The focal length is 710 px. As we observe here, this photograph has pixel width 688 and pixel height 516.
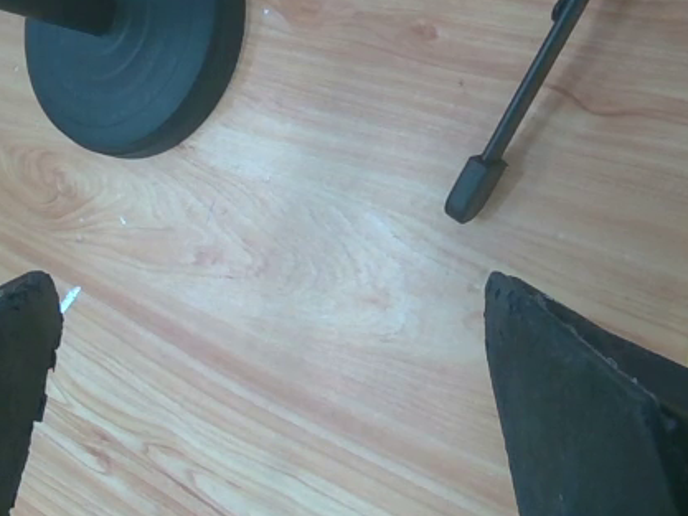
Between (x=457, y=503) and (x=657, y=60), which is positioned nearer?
(x=657, y=60)

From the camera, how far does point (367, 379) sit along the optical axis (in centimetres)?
24.9

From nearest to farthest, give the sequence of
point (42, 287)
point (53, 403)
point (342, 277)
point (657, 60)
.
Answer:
point (42, 287), point (657, 60), point (342, 277), point (53, 403)

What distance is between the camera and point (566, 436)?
0.105m

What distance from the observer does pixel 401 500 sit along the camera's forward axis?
0.246m

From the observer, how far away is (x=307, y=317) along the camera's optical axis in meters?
0.258

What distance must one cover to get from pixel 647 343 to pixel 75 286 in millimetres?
230

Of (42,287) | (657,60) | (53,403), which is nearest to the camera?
(42,287)

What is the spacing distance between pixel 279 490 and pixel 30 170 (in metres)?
0.184

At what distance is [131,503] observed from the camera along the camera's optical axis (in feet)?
0.988

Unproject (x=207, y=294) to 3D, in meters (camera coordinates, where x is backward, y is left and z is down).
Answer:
(-0.277, 0.054, 0.014)

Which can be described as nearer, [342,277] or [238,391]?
[342,277]

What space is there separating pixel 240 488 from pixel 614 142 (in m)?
0.182

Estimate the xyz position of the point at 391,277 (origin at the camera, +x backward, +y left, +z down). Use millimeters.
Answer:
(-242, -16, 6)

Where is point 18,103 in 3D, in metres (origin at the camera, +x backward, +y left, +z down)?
(-0.321, 0.155, -0.074)

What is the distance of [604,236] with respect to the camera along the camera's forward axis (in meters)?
0.212

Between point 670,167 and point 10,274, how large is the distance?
28.2 centimetres

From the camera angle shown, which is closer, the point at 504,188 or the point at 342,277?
the point at 504,188

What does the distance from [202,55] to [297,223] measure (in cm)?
7.2

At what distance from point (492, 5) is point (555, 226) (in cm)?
7.2

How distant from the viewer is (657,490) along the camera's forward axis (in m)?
0.080

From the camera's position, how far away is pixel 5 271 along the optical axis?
330 mm

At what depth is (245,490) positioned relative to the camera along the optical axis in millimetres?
274
